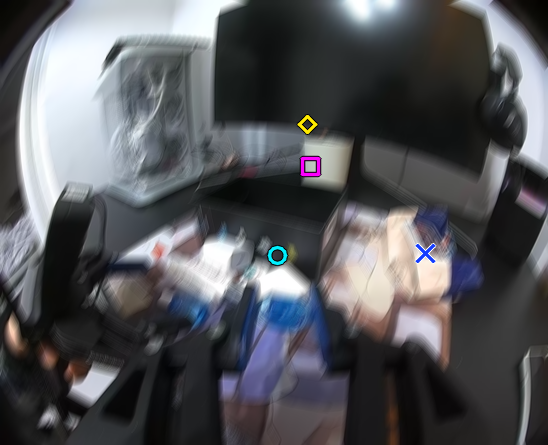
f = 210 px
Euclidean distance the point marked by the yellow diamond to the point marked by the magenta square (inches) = 4
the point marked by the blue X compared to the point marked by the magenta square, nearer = point marked by the blue X
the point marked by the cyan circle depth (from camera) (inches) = 9
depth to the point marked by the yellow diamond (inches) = 14
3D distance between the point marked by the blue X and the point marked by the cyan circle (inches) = 7
